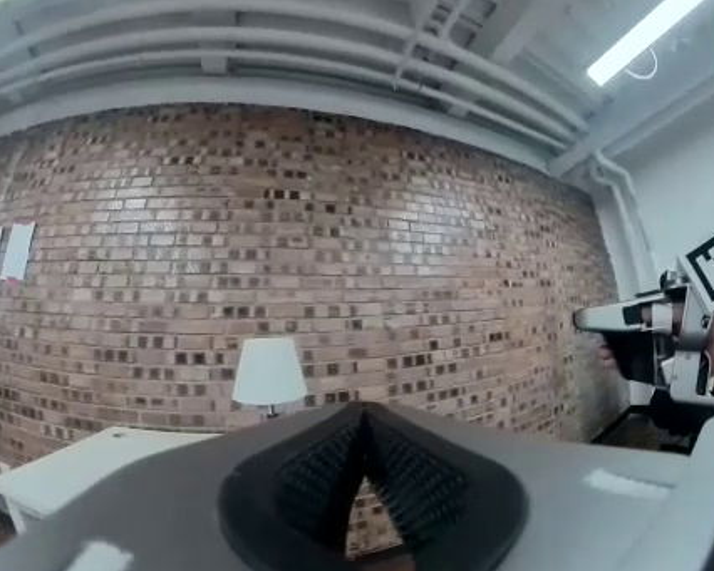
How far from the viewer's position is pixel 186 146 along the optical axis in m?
1.03

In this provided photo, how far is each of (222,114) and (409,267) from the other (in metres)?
1.31

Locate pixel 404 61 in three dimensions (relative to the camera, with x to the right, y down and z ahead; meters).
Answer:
(0.258, -1.226, 1.083)

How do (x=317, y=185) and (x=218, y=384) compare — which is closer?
(x=218, y=384)

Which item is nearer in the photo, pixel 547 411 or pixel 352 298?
pixel 352 298

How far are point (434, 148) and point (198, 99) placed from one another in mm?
1472

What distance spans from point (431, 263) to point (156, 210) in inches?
52.72

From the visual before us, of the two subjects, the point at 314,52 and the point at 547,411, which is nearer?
the point at 314,52

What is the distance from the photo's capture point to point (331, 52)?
115.7cm

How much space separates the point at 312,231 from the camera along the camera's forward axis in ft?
3.66

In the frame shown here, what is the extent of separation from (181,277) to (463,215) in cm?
148.7

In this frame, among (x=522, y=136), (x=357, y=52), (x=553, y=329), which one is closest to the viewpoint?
(x=357, y=52)

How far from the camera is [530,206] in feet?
5.38

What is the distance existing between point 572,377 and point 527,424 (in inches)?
22.56

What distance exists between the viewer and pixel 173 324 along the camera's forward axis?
87.3cm

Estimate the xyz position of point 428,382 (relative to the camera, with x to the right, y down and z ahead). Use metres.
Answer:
(0.330, 0.454, 1.109)

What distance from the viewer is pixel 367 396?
3.359 feet

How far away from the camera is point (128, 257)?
0.86 meters

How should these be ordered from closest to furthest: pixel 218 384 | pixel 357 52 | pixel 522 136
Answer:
pixel 218 384, pixel 357 52, pixel 522 136

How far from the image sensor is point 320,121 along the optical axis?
4.188ft

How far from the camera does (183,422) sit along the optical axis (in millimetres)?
802

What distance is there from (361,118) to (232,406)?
1.65 metres

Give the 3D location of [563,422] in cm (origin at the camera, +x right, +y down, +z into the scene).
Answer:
(139.5, 94.3, 130.2)
